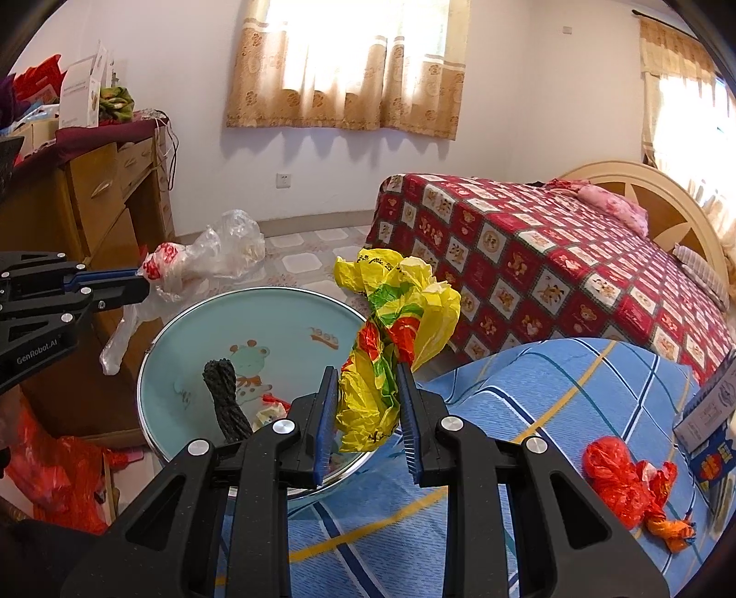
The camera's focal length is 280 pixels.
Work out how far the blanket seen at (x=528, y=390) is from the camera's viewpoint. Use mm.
196 millimeters.

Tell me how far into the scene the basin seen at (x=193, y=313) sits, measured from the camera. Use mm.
Looks like 251 millimeters.

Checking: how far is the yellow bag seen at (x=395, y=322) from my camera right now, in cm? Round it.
Maybe 13 centimeters.

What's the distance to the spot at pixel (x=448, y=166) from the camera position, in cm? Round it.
Roughly 200 centimeters from the viewpoint.

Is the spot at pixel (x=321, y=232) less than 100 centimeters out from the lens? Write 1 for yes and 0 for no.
0

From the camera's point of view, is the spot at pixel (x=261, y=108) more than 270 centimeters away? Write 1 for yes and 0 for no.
0

